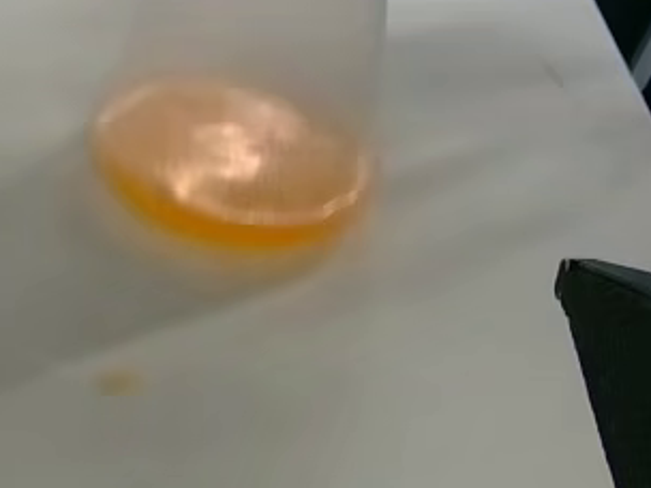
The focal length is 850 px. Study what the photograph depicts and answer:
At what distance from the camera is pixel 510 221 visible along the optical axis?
299 millimetres

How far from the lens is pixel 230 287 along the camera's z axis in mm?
230

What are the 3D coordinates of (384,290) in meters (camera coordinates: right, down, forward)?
(0.016, 0.013, 0.248)

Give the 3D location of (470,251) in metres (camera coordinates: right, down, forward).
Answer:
(0.045, 0.002, 0.276)

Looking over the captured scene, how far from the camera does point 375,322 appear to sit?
0.774 feet

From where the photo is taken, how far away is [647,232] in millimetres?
321

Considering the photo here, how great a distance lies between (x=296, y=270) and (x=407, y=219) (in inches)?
2.13

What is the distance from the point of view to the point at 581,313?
4.12 inches

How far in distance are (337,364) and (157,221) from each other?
0.068m

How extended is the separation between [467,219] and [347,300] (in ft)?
0.233

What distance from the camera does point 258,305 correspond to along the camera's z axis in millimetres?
229

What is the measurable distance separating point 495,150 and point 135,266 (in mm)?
170

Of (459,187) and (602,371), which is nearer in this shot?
(602,371)

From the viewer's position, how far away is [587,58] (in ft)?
1.470

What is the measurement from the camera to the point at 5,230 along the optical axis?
22.6 cm

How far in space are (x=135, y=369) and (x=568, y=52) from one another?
328 millimetres

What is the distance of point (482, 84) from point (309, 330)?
0.675 ft

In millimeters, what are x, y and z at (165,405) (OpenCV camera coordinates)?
(-37, 37, 194)

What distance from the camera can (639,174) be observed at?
35.6cm
